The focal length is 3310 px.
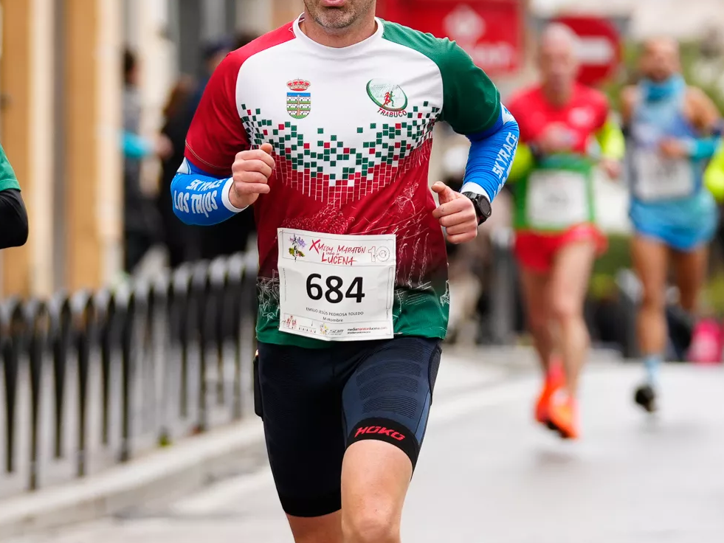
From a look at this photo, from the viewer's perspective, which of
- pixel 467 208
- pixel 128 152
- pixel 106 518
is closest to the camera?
pixel 467 208

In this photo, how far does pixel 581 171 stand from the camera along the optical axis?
17289 mm

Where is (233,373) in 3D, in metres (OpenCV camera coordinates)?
(-0.78, 0.62, 20.13)

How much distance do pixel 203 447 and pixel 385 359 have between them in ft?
35.0

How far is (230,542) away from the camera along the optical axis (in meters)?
13.8

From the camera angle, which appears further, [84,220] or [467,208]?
[84,220]

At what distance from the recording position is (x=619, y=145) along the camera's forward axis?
59.9 ft

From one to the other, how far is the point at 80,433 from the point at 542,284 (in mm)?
3108

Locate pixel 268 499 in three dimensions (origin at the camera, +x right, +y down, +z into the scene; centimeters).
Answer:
(-45, 109, 1587)

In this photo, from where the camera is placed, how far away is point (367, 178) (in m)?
7.34

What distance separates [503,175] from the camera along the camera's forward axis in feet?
24.9

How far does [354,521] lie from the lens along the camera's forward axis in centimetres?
717

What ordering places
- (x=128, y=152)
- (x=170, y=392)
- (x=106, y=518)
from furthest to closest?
(x=128, y=152), (x=170, y=392), (x=106, y=518)

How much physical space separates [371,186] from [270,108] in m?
0.28

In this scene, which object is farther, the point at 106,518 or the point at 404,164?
the point at 106,518

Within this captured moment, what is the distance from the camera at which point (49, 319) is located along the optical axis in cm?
1522

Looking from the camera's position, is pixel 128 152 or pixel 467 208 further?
pixel 128 152

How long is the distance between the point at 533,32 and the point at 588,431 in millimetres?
44721

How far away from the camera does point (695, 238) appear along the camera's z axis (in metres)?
18.8

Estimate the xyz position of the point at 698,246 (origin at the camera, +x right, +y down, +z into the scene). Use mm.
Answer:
(1910, -138, 19008)

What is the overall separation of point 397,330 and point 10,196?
934mm

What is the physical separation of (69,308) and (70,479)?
914 millimetres

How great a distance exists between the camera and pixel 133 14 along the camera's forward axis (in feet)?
99.5
